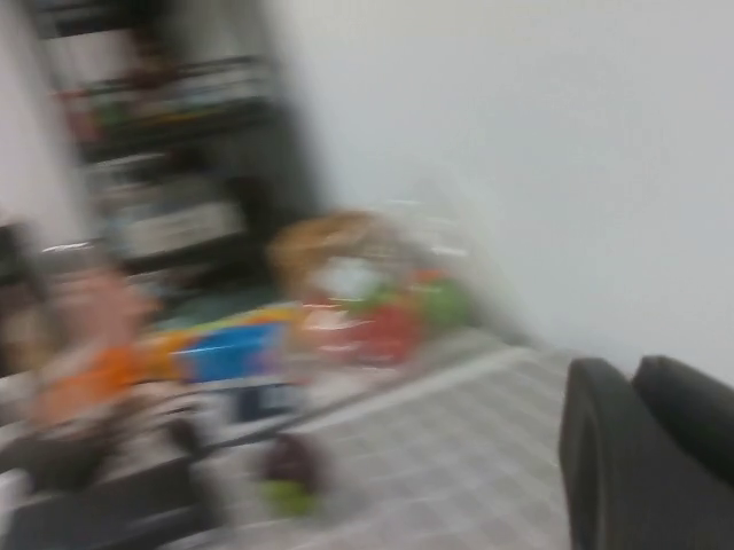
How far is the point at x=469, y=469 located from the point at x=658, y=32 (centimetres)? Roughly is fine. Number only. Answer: 42
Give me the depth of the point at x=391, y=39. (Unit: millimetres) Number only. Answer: 1023
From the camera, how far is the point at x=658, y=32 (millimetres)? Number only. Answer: 598
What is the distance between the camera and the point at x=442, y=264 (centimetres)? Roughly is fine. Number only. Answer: 107
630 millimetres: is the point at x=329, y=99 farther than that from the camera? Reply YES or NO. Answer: YES
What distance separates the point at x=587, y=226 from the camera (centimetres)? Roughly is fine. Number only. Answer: 77
